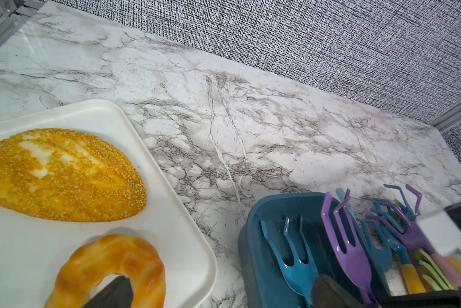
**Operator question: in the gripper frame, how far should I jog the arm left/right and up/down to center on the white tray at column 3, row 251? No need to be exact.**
left by 22cm / down by 6cm

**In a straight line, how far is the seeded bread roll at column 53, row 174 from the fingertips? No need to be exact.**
19cm

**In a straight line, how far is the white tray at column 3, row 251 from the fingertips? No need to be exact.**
24cm

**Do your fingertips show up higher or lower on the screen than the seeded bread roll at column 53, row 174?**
lower

